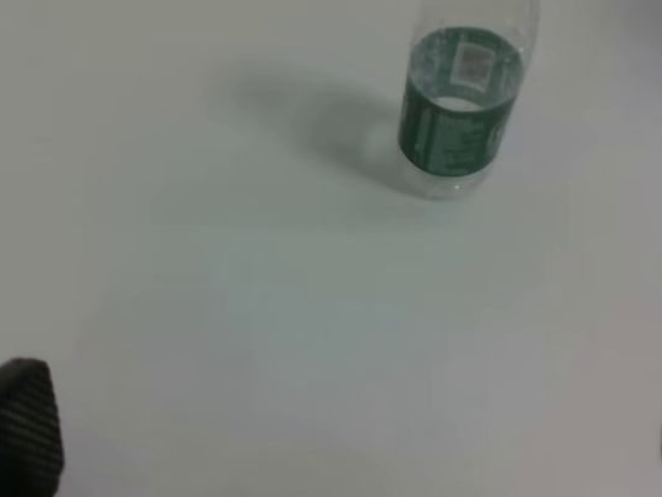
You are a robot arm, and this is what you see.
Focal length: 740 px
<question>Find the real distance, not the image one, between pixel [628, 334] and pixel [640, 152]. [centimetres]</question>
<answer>13.5 cm or so.</answer>
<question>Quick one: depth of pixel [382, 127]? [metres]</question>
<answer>Maybe 0.466 m.</answer>
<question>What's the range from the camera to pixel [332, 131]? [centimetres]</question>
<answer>Roughly 46.2 cm from the viewpoint.</answer>
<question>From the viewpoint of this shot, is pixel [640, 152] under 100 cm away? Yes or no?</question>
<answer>yes</answer>
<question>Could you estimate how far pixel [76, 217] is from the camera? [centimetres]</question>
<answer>I'd estimate 41.1 cm.</answer>
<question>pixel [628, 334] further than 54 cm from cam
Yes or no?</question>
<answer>no</answer>
